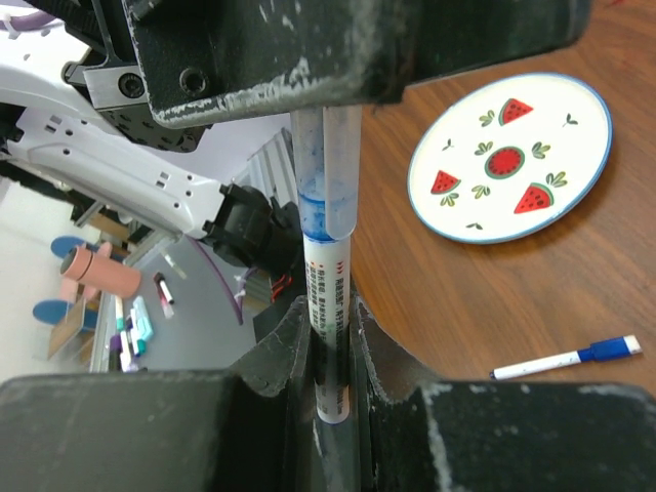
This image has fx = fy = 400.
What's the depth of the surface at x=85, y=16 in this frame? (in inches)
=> 7.1 inches
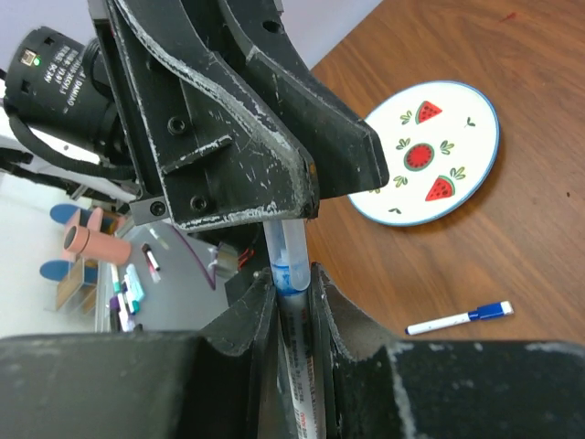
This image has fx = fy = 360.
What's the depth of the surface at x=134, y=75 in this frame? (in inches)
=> 4.8 inches
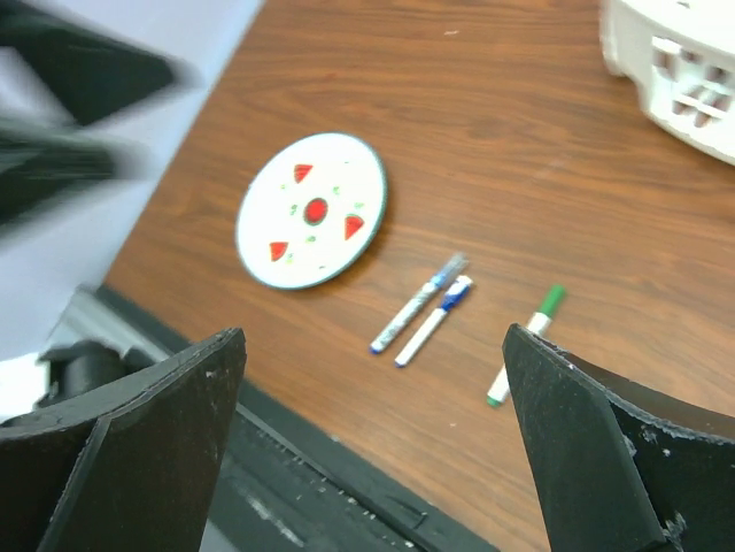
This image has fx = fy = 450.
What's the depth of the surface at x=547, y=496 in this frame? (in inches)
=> 4.5 inches
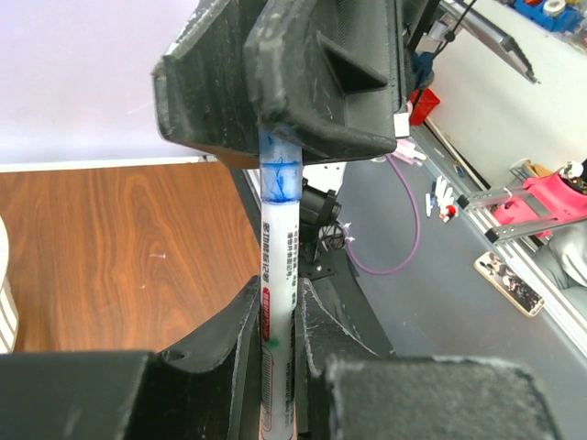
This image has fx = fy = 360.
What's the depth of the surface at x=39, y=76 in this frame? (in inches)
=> 23.0 inches
